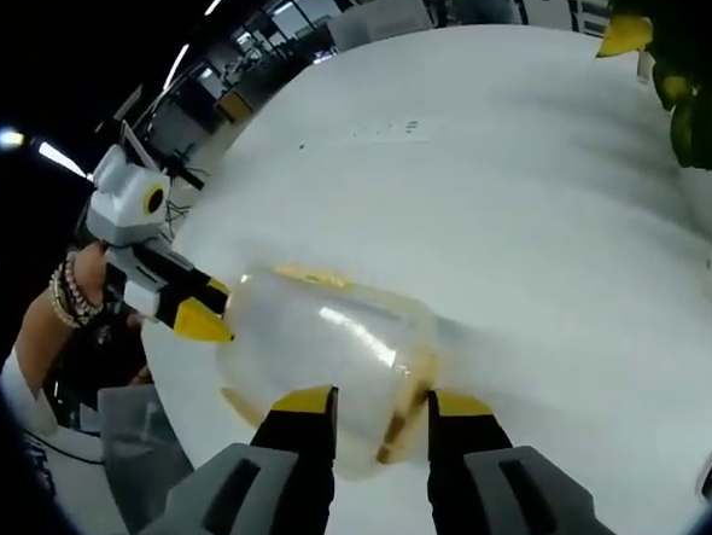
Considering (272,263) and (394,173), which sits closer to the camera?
(394,173)

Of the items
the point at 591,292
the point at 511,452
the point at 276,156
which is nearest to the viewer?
the point at 511,452

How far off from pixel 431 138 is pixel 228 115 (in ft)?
18.426

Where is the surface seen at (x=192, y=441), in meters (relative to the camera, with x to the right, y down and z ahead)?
(-0.273, 0.271, 0.276)

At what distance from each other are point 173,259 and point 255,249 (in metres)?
0.151

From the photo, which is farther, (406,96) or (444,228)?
(406,96)

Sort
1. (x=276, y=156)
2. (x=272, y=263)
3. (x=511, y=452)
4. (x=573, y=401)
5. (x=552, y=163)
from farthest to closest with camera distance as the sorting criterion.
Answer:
1. (x=276, y=156)
2. (x=272, y=263)
3. (x=552, y=163)
4. (x=573, y=401)
5. (x=511, y=452)

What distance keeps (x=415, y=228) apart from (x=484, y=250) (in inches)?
2.64

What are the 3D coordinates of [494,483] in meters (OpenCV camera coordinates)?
(0.032, 0.052, 0.038)

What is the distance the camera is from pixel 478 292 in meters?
0.176

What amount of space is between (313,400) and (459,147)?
273 mm

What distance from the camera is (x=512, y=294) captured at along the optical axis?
0.162 m

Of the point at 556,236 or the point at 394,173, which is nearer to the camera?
the point at 556,236

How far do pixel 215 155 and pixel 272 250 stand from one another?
4716mm

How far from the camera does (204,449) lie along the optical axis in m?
0.256

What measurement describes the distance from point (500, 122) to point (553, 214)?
0.144 m

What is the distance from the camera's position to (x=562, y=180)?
0.554ft

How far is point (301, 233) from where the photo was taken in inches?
12.13

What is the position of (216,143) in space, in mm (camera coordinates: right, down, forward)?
(-2941, -2588, 4291)

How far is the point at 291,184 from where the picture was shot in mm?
376

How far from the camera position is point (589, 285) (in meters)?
0.130

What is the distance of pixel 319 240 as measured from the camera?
0.938 feet

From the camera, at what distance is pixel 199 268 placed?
1.449 feet
